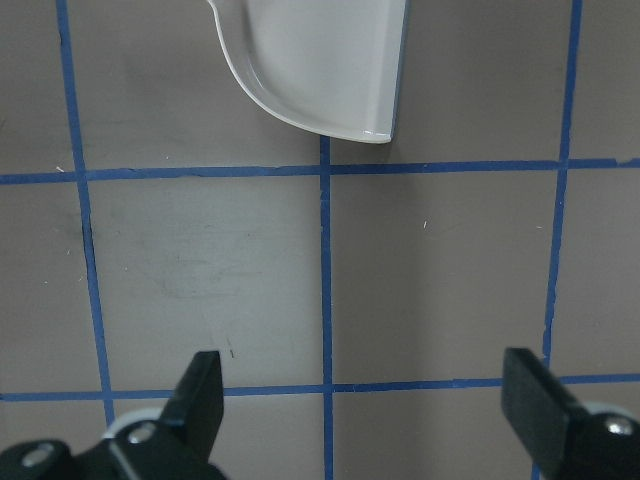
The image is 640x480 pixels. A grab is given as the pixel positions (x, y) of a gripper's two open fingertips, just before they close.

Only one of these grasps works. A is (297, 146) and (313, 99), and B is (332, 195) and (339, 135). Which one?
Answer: A

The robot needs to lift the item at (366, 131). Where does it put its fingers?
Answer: [[286, 145], [296, 90]]

